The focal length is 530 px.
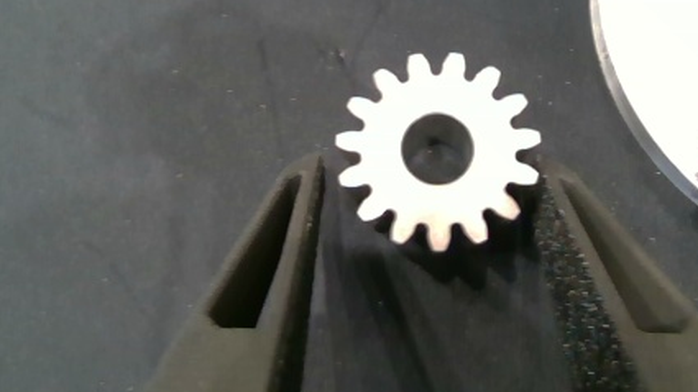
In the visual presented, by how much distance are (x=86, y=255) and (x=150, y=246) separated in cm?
1.7

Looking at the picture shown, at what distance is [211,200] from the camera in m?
0.14

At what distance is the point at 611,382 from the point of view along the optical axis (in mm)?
78

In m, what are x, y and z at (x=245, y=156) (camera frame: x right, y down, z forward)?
(-0.026, -0.010, 0.137)

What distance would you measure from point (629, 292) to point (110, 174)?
12.3 centimetres

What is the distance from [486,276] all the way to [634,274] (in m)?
0.04

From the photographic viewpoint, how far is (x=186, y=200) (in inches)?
5.41

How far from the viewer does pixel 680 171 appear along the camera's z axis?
119 mm

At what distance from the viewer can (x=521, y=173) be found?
10.4 centimetres

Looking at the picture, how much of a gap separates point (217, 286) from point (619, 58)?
105 millimetres

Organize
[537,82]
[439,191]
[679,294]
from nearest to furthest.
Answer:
[679,294] < [439,191] < [537,82]

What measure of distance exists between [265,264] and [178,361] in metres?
0.02

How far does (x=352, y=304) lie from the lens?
0.13 m

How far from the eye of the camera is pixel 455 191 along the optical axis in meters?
0.10

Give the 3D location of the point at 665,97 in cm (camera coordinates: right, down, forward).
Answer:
(7.5, -2.3, 12.0)

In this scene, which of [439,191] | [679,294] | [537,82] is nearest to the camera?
[679,294]

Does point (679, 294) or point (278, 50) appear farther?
point (278, 50)

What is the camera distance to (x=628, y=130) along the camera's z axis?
12.7 centimetres

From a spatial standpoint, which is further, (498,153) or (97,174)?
(97,174)

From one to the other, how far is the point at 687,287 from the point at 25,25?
0.18m

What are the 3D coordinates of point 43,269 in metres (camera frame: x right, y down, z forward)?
(-0.077, 0.019, 0.140)

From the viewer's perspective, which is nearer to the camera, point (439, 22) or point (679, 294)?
point (679, 294)

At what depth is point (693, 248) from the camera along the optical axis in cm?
12.2
